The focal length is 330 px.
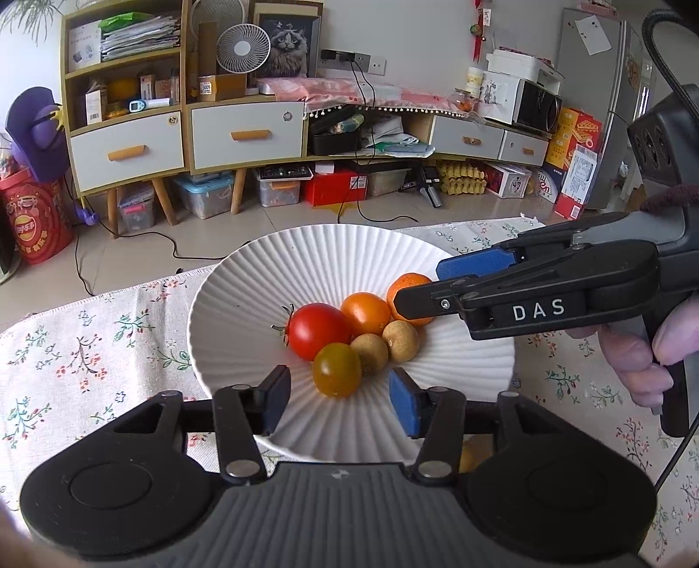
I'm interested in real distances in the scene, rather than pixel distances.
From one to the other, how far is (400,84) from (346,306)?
1390mm

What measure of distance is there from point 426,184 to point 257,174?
65.4 cm

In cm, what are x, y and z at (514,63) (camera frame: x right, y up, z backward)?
(83.2, 111.9, -107.2)

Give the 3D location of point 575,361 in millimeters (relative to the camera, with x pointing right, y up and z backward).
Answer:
(207, -55, -228)

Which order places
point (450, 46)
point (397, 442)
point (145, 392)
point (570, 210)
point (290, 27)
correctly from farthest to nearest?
point (570, 210) → point (450, 46) → point (290, 27) → point (145, 392) → point (397, 442)

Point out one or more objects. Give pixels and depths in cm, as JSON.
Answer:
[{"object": "orange tomato", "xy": [365, 313], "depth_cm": 20.8}, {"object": "red tomato", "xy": [319, 330], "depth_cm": 18.8}, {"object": "white ribbed plate", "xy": [245, 306], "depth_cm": 21.0}, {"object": "floral cloth", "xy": [88, 350], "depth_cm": 19.3}, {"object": "yellow-green tomato", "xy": [337, 369], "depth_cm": 16.8}]

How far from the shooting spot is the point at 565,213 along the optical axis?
57.66 inches

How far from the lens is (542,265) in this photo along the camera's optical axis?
0.11 meters

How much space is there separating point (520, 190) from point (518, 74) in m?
0.64

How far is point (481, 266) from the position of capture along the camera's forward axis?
183mm

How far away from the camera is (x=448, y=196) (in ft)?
4.43

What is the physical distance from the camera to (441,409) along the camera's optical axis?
91mm

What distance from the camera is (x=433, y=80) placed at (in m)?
1.22

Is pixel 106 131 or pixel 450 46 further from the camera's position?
pixel 450 46

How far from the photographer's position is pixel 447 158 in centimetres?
122.8

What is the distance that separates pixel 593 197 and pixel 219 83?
2.19m

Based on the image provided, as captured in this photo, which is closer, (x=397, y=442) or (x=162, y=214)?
(x=397, y=442)

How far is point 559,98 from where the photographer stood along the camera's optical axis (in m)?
1.20
